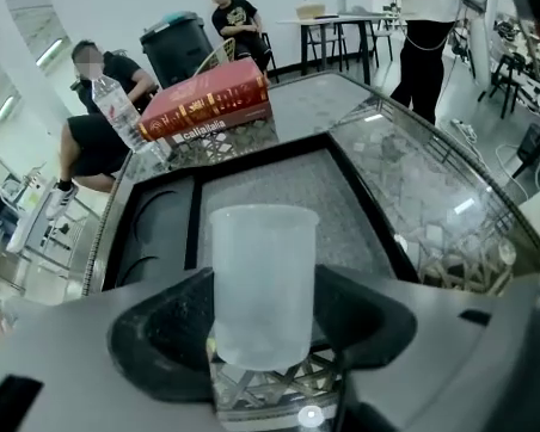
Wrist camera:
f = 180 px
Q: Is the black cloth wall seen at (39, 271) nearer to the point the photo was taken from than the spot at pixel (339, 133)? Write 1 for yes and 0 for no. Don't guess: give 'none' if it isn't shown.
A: none
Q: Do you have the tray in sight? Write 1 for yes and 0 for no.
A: 1
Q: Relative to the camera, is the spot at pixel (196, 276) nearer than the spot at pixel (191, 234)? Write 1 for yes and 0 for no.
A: 1
